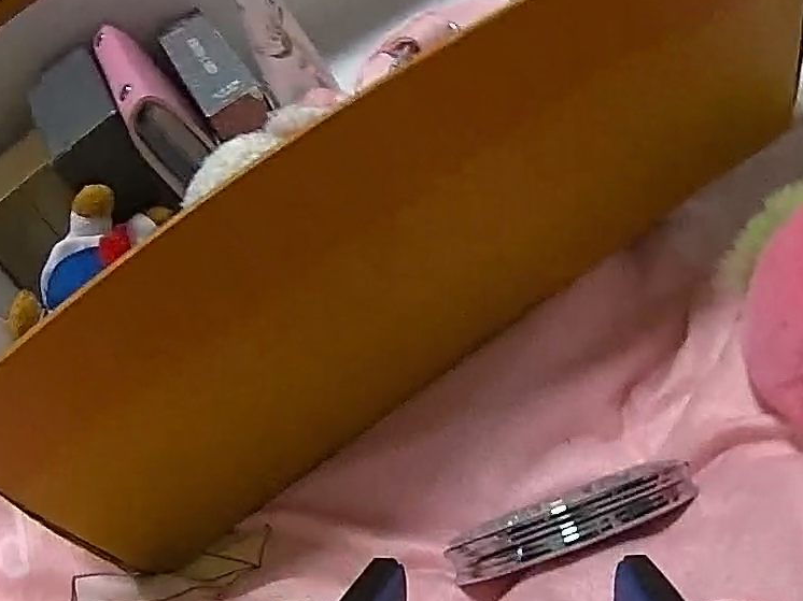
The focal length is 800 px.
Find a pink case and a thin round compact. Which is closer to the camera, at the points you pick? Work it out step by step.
Pink case: at (146, 102), depth ≈ 25.0 cm
Thin round compact: at (575, 516), depth ≈ 18.9 cm
Comparison: 18.9 < 25.0
Closer: thin round compact
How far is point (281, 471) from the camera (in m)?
0.249
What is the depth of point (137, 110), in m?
0.247
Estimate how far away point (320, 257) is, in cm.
20.0
